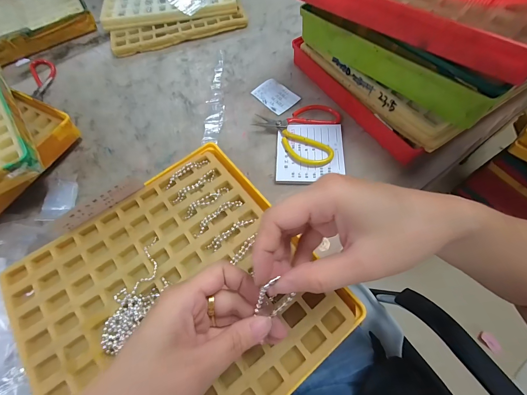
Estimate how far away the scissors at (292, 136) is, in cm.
36.9
